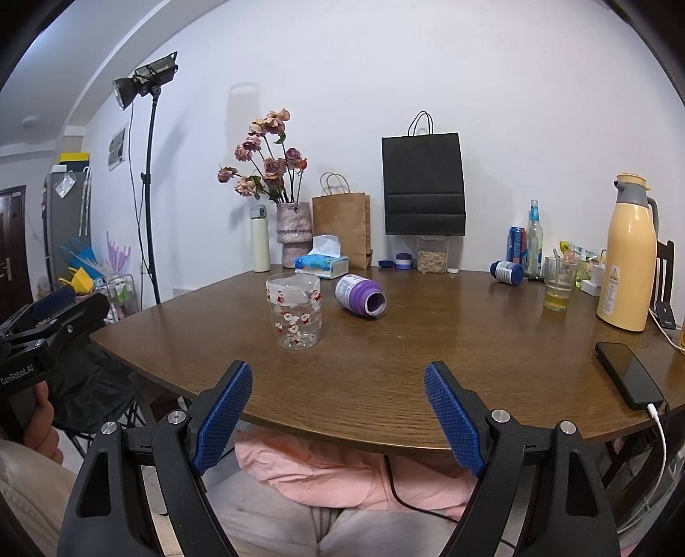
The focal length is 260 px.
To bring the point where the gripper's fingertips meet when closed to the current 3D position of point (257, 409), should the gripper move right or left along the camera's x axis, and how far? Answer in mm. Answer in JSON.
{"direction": "left", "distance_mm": 77}

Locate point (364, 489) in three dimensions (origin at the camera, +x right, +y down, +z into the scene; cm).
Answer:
(3.1, 23.7, 24.7)

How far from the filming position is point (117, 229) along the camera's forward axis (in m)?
1.462

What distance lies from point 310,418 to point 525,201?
3.084 ft

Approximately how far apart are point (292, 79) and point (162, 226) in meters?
1.079

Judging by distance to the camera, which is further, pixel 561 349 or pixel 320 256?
pixel 320 256

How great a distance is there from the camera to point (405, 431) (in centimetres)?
19.0

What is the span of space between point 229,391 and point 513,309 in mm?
534

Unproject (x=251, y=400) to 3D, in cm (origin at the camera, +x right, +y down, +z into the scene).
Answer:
(-8.6, 10.8, 23.3)

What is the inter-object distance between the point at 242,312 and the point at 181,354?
7.06 inches

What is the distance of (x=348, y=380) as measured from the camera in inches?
10.61

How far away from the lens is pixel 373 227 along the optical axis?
918 mm

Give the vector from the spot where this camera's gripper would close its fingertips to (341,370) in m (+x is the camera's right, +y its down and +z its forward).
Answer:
(0.002, 0.054, 0.160)

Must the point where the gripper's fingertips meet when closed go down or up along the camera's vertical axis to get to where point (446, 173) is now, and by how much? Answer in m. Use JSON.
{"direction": "up", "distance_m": 0.378}

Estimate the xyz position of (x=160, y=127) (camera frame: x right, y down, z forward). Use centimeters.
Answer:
(-110.5, -101.3, 111.5)

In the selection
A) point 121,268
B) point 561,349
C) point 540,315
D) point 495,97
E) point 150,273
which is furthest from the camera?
point 121,268

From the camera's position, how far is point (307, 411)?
0.222 meters

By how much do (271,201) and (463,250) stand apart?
758 millimetres

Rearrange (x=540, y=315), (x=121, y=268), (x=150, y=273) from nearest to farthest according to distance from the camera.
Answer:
(x=540, y=315), (x=150, y=273), (x=121, y=268)

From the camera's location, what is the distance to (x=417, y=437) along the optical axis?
0.593 ft

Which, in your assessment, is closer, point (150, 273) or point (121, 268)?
point (150, 273)

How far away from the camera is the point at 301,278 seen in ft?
1.102

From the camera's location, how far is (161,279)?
138.4 cm

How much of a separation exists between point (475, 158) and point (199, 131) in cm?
128.6

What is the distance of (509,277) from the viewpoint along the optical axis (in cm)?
60.7

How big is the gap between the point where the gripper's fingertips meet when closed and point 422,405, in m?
0.139

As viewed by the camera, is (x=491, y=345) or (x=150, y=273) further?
(x=150, y=273)
